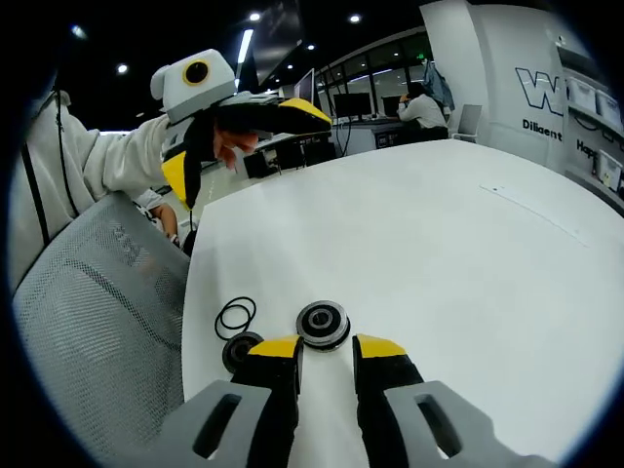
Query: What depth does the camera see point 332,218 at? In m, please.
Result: 0.322 m
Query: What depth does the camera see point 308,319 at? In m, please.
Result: 0.155 m
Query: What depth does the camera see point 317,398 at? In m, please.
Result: 0.115 m
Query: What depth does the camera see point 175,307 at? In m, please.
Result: 0.234 m
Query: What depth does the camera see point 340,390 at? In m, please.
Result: 0.118 m
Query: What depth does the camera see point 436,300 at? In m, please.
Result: 0.163 m
